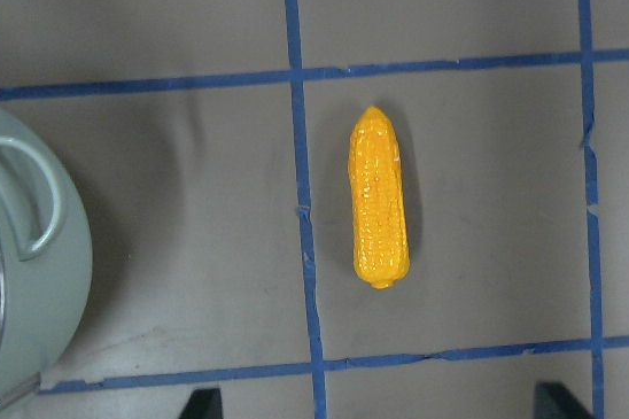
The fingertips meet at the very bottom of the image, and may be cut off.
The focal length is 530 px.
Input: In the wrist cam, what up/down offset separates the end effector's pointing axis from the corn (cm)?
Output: In the wrist camera image, the vertical offset of the corn from the gripper's pointing line is 6.7 cm up.
